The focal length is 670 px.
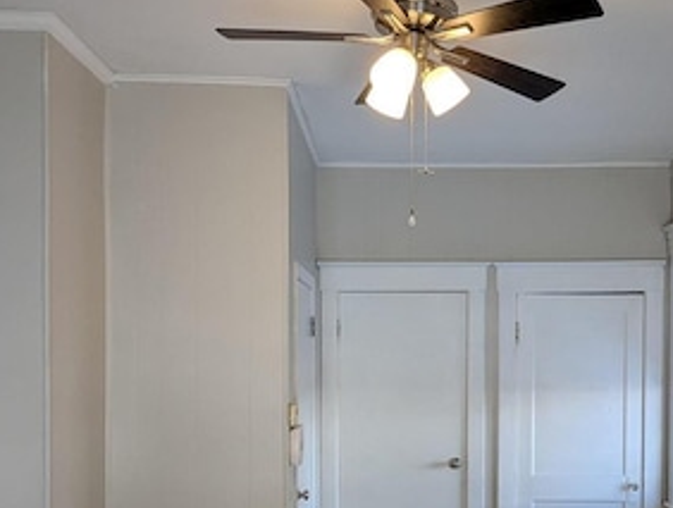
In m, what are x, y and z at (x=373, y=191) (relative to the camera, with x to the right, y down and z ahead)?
(0.23, -0.34, 3.94)

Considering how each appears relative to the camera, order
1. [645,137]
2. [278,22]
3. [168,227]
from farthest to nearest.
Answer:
[645,137] → [168,227] → [278,22]

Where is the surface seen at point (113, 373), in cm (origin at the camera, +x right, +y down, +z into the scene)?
(-86, 48, 271)

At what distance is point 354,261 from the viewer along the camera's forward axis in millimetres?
3872

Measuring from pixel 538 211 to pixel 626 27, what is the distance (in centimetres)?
168

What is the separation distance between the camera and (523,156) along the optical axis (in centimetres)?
373

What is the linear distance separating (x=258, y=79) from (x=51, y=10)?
0.75 metres

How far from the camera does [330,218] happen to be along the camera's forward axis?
3940 millimetres

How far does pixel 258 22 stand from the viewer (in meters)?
2.35

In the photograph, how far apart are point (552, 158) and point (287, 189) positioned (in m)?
1.77

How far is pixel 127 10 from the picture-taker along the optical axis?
7.70ft

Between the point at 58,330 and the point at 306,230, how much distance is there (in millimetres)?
1414

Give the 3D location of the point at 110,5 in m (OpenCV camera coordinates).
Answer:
(-0.69, -0.76, 2.32)

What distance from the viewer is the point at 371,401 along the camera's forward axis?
376 cm

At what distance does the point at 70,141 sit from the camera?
8.38 feet

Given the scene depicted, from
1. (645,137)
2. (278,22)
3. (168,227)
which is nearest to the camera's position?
(278,22)

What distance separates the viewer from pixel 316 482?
3.60 metres

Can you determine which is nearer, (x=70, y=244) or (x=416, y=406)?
(x=70, y=244)

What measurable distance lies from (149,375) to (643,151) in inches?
110

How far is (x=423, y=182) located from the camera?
394 centimetres

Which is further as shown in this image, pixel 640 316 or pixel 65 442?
pixel 640 316

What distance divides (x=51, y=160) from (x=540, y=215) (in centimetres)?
257

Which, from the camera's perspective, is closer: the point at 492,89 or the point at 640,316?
the point at 492,89
